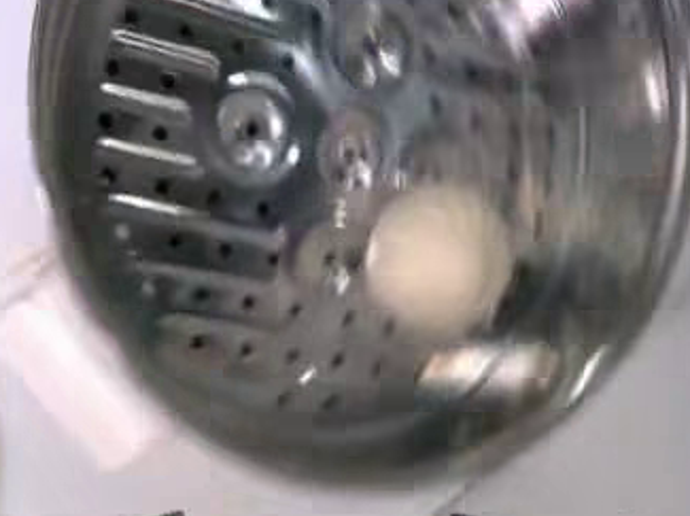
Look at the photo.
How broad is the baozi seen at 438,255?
about 7.0 cm
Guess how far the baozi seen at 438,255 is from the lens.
about 32.3 cm
